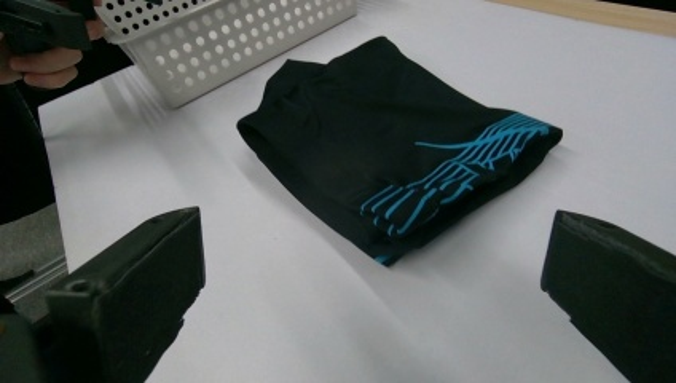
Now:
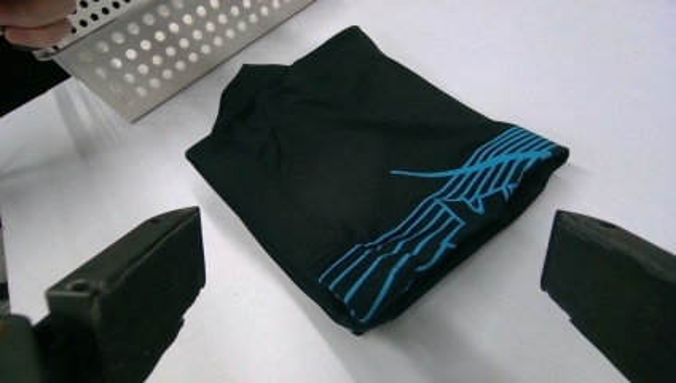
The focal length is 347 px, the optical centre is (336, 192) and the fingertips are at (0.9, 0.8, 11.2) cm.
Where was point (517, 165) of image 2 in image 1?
[521, 135]
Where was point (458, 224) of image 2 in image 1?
[473, 174]
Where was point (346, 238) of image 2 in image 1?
[381, 184]
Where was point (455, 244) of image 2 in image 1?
[472, 187]
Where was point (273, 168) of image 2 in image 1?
[315, 135]
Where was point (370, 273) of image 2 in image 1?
[405, 199]
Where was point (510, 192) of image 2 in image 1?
[516, 155]
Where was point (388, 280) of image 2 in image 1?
[420, 203]
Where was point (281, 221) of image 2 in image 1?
[324, 172]
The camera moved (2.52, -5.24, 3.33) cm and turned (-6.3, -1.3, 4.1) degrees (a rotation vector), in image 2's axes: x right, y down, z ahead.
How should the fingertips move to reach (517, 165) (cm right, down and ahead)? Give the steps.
Same point in image 1: (521, 135)
Lens distortion: small
Corrected for the turn = (521, 135) rotated by (6.3, 1.3, -4.1) degrees = (530, 80)
Parallax in y = 80 - 165 = -85 px
Pixels from centre = 80 - 192 = -112 px
Depth = (focal length · move down - pixels from centre · move ahead) / parallax = (347 · (-5.24) - (-112) · 3.33) / (-85) = (-1818.28 - (-372.96)) / (-85) = -1445.32 / (-85) = 17.0 cm
Right of the camera = (x - centre x) · depth / focal length = (517 - 336) · 17.0 / 347 = 8.9 cm
Down from the camera = (y - centre y) · depth / focal length = (165 - 192) · 17.0 / 347 = -1.3 cm
Offset = (right, down, depth) - fingertips = (8.9, -1.3, 17.0) - (0.9, 0.8, 11.2) = (8.0, -2.1, 5.8) cm
Between the fingers? no
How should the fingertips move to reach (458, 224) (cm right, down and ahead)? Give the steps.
Same point in image 1: (473, 174)
Lens distortion: small
Corrected for the turn = (473, 174) rotated by (6.3, 1.3, -4.1) degrees = (481, 125)
Parallax in y = 125 - 224 = -99 px
Pixels from centre = 125 - 192 = -67 px
Depth = (focal length · move down - pixels from centre · move ahead) / parallax = (347 · (-5.24) - (-67) · 3.33) / (-99) = (-1818.28 - (-223.11)) / (-99) = -1595.17 / (-99) = 16.1 cm
Right of the camera = (x - centre x) · depth / focal length = (458 - 336) · 16.1 / 347 = 5.7 cm
Down from the camera = (y - centre y) · depth / focal length = (224 - 192) · 16.1 / 347 = 1.5 cm
Offset = (right, down, depth) - fingertips = (5.7, 1.5, 16.1) - (0.9, 0.8, 11.2) = (4.8, 0.7, 4.9) cm
Between the fingers? no
